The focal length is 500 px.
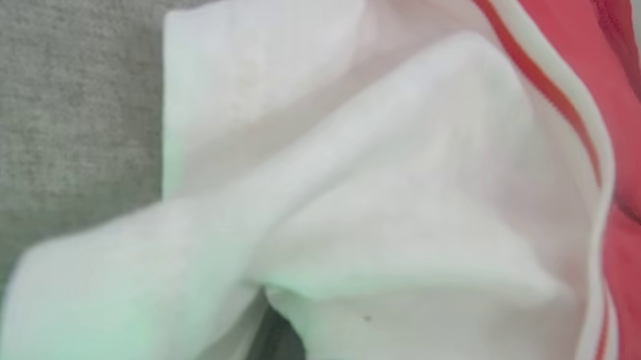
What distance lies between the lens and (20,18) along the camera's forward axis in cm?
10.0

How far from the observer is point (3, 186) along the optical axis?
0.086 meters

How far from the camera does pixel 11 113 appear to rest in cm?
9.1

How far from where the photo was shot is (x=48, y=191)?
90 mm
